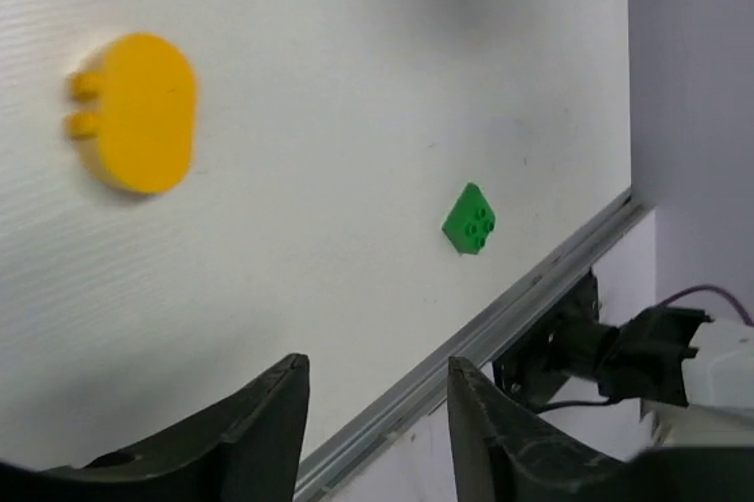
* **required lateral move for the green brick located at (470, 221):** Right.
* **required lateral move for the metal rail located at (511, 319):** Right.
* **required lateral move for the rounded yellow oval lego located at (138, 112):** Left.
* **the metal rail located at (511, 319) depth along approach from the jaw tips:** 23 cm.
* **the rounded yellow oval lego located at (138, 112) forward separation from the gripper tips along the gripper's axis:** 11 cm.
